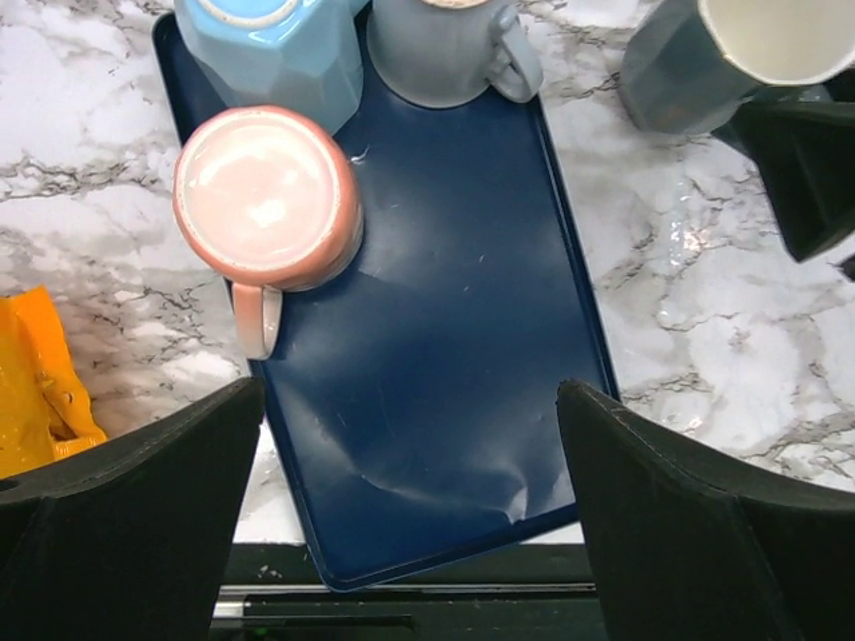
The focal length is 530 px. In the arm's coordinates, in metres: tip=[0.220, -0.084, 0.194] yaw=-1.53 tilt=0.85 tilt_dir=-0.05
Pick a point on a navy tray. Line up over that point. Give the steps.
Navy tray: pixel (414, 373)
Going straight down, the gripper lands at: (392, 348)
Error right in the image ≈ 0.014 m
Error up in the image ≈ -0.017 m
Image right, in the arm's axes = (cos(yaw), sin(yaw)) = (cos(-1.53), sin(-1.53)) = (0.041, -0.999)
Image up, in the arm's axes = (-sin(yaw), cos(yaw)) = (0.999, 0.041)
Move = error right · image right + error up · image up = 0.014 · (0.041, -0.999) + (-0.017) · (0.999, 0.041) = (-0.016, -0.015) m
Target = tip + move = (0.220, -0.084) + (-0.016, -0.015) = (0.204, -0.099) m
Distance to move = √((-0.016)² + (-0.015)²) = 0.022 m
Lined up before the move (within 0.02 m)? 0.022 ≥ 0.02, so no
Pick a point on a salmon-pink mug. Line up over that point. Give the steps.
Salmon-pink mug: pixel (265, 196)
Going straight down, the gripper lands at: (392, 348)
Error right in the image ≈ -0.059 m
Error up in the image ≈ 0.074 m
Image right, in the arm's axes = (cos(yaw), sin(yaw)) = (cos(-1.53), sin(-1.53)) = (0.041, -0.999)
Image up, in the arm's axes = (-sin(yaw), cos(yaw)) = (0.999, 0.041)
Move = error right · image right + error up · image up = -0.059 · (0.041, -0.999) + 0.074 · (0.999, 0.041) = (0.072, 0.062) m
Target = tip + move = (0.220, -0.084) + (0.072, 0.062) = (0.292, -0.022) m
Distance to move = √(0.072² + 0.062²) = 0.095 m
Lined up before the move (within 0.02 m)? 0.095 ≥ 0.02, so no
